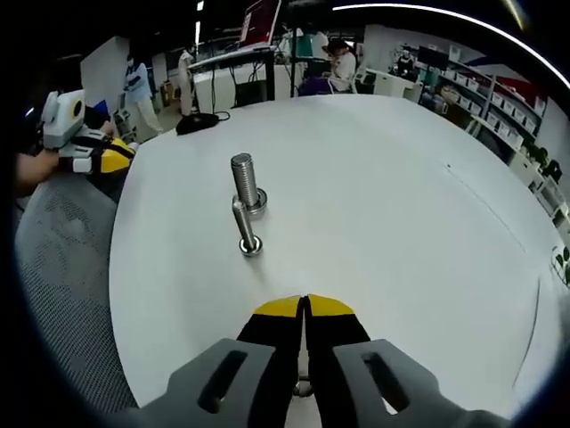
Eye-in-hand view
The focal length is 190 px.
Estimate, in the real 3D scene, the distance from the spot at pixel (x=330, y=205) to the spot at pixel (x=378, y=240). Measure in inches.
2.5in
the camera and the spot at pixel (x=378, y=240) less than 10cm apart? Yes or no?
no
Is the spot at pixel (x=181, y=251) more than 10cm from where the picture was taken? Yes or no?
yes
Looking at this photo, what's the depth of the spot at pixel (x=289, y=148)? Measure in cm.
28.9cm
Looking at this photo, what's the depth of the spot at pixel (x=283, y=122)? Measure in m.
0.369m
